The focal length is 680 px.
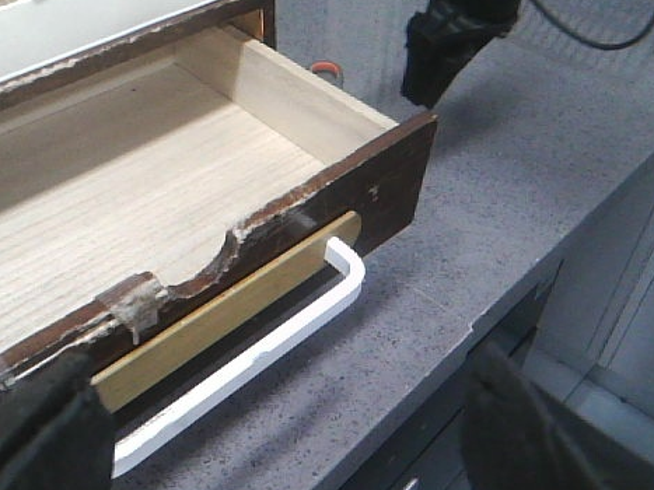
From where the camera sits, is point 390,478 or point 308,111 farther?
point 390,478

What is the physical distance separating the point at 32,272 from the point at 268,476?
0.595 feet

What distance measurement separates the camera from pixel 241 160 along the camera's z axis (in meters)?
0.430

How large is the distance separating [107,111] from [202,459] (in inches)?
9.34

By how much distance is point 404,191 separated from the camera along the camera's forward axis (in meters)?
0.380

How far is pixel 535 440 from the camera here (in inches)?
3.52

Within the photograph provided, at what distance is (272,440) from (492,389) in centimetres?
34.7

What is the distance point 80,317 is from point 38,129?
0.233 metres

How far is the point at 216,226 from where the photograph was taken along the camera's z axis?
1.274 ft

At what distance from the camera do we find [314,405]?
448 millimetres

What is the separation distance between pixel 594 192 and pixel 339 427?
0.321 metres

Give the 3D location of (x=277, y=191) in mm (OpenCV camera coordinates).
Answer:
(-30, -32, 412)

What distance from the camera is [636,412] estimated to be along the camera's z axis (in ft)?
4.520

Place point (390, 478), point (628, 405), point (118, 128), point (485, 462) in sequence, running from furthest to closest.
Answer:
point (628, 405) → point (390, 478) → point (118, 128) → point (485, 462)

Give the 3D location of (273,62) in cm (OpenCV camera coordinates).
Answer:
(-3.3, -11.3, 42.6)

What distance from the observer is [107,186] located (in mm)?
406

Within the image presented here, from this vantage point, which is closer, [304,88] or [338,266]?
[338,266]

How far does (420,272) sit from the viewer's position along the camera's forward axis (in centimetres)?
53.2

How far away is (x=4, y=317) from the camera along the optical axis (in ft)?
1.100

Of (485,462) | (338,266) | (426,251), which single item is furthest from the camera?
(426,251)

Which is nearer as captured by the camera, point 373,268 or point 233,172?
point 233,172

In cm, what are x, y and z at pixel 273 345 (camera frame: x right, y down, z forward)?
(-2.3, 4.3, 29.3)

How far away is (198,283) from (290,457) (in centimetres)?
17.7
